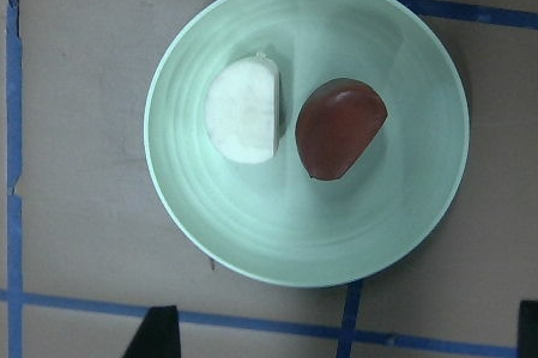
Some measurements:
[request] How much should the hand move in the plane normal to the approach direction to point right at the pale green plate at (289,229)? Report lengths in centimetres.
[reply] left by 2.2 centimeters; down by 4.1 centimeters
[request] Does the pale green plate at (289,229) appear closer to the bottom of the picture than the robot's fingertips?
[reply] no
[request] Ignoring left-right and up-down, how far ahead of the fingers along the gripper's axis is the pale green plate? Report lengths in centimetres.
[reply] 21.6 centimeters
